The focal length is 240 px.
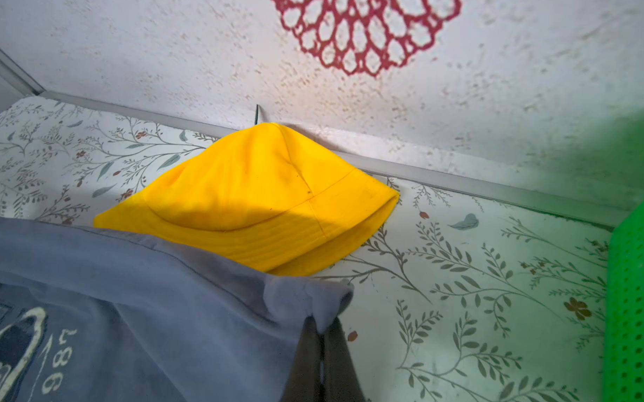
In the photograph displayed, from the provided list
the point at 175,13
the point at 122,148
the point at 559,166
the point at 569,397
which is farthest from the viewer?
the point at 122,148

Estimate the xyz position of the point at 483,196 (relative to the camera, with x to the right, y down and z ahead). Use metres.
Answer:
(0.174, -0.005, 0.254)

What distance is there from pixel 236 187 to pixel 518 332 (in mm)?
268

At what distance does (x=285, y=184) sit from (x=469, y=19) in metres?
0.202

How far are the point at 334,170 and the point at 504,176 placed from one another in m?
0.191

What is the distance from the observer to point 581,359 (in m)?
0.164

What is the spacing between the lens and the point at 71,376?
0.635 ft

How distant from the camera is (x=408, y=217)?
0.237m

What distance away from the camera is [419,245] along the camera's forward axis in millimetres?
221

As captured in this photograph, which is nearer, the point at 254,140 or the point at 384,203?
the point at 384,203

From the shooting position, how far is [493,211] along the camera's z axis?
229 millimetres

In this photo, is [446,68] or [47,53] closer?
[446,68]

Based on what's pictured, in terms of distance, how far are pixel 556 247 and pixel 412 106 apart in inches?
6.89

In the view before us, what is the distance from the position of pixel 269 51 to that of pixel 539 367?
1.147ft

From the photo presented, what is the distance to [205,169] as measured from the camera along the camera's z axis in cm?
25.9

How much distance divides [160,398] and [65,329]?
124 mm

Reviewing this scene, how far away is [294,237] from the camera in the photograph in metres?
0.223

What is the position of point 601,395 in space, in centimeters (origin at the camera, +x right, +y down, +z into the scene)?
(18.2, 11.8, 15.4)

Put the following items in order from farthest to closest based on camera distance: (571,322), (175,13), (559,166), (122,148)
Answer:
(122,148)
(175,13)
(559,166)
(571,322)

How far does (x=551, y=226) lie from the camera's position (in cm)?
21.4

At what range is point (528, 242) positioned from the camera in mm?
209

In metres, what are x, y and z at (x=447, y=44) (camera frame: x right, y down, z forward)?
(0.104, -0.121, 0.194)
